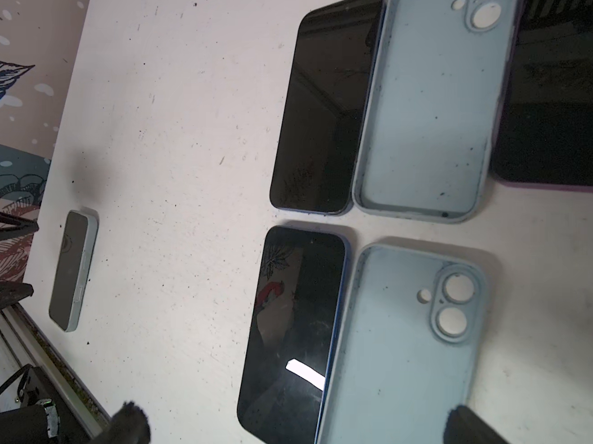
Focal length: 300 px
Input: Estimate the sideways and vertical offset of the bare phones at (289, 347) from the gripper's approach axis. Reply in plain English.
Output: Shift 4 millimeters left and 69 millimeters down.
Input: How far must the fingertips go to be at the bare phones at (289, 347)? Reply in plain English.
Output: Something like 122 millimeters.
